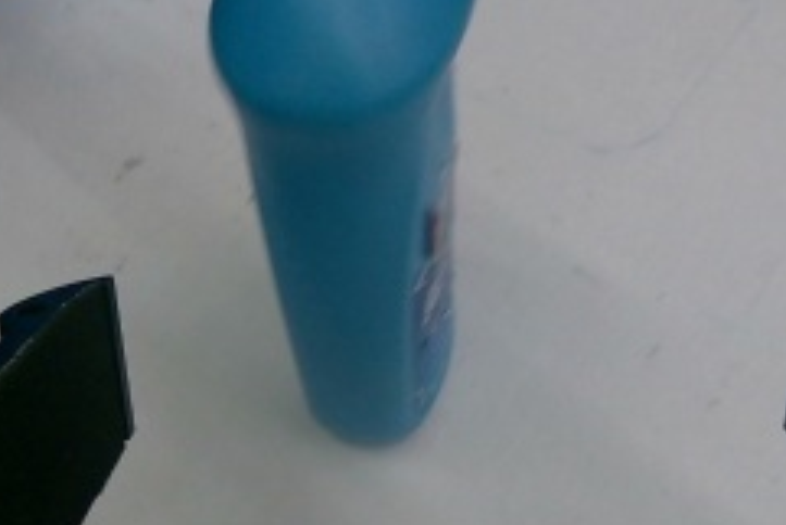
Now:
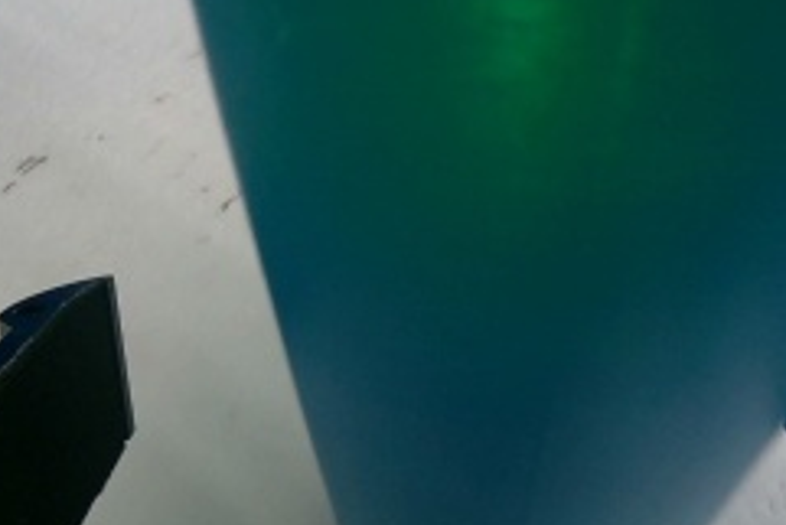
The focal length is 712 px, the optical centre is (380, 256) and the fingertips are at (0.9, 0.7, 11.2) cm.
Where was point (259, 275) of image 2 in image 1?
[266, 259]
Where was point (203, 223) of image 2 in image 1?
[236, 211]
